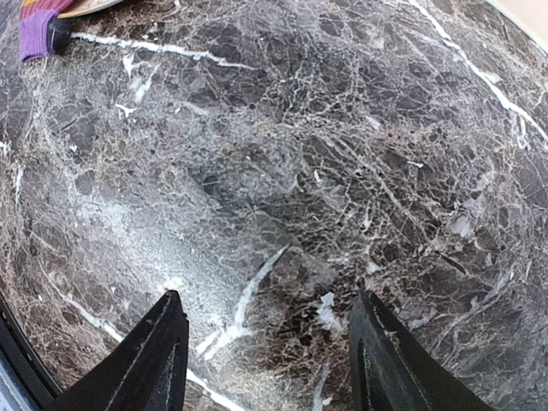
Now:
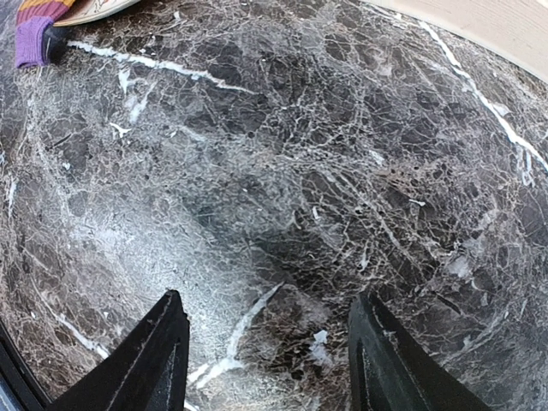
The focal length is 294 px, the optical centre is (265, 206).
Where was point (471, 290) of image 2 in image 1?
[474, 250]
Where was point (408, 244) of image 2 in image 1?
[409, 204]
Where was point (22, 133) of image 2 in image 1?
[28, 121]
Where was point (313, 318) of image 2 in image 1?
[320, 280]
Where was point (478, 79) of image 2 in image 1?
[468, 50]
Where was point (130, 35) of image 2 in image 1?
[133, 23]
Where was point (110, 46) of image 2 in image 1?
[114, 35]
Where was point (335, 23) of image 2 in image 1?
[328, 3]
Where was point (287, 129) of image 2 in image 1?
[286, 100]
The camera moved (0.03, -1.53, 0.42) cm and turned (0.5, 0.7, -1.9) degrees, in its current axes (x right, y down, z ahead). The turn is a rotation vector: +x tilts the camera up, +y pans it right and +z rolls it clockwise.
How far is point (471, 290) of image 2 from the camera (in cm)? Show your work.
In image 1: (474, 250)
Lens distortion: too large to triangulate
Depth ≈ 11.7 cm
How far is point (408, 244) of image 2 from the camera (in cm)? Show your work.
In image 1: (409, 204)
Lens distortion: too large to triangulate
Depth ≈ 12.5 cm
